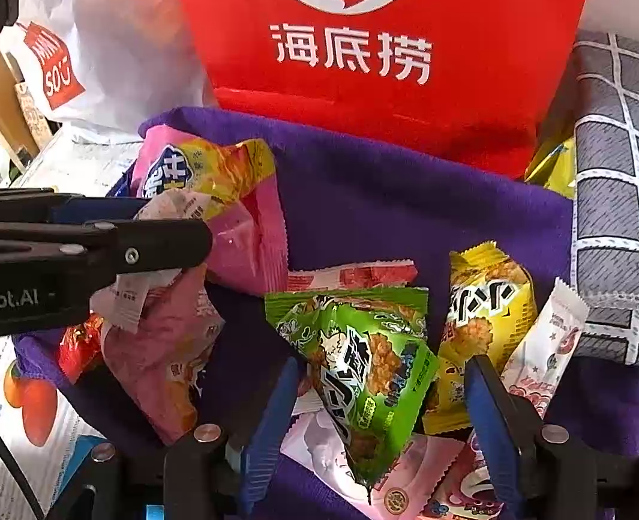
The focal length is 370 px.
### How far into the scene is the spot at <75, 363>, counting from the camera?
15.9 centimeters

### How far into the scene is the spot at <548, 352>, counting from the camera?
11.5 centimeters

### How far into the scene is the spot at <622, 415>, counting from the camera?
10.9 centimeters

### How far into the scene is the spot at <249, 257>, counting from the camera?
19.5 centimeters

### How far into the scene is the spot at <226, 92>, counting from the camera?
24.3 centimeters

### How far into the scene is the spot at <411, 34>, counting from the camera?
14.8 centimeters

